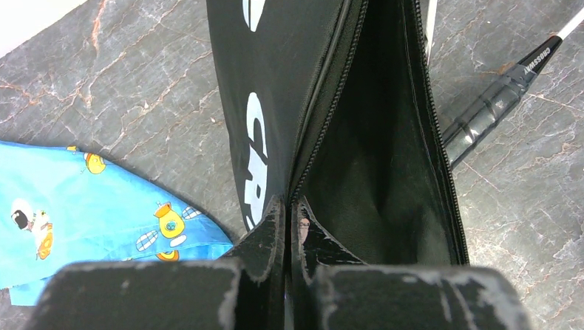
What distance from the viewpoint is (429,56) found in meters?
0.290

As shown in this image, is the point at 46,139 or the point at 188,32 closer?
the point at 188,32

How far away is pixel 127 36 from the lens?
353mm

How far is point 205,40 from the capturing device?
0.334m

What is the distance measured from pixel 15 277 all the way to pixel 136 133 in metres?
0.204

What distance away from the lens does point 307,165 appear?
0.407 ft

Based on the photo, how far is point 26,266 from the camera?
0.339 m

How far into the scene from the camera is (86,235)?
304 mm

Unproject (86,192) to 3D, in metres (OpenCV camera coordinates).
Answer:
(-0.203, 0.027, 0.316)

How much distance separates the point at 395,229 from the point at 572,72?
22.7 centimetres

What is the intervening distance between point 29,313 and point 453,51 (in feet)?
1.692

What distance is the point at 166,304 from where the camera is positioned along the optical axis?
0.102 ft

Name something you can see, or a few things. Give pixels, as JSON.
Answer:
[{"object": "bag", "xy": [379, 147]}]

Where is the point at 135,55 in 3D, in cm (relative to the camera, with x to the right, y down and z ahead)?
(-17.2, -12.0, 34.9)

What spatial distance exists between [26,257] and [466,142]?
1.459 ft

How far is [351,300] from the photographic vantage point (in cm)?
3.1

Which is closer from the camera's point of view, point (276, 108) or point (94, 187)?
point (276, 108)

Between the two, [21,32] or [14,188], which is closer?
[14,188]
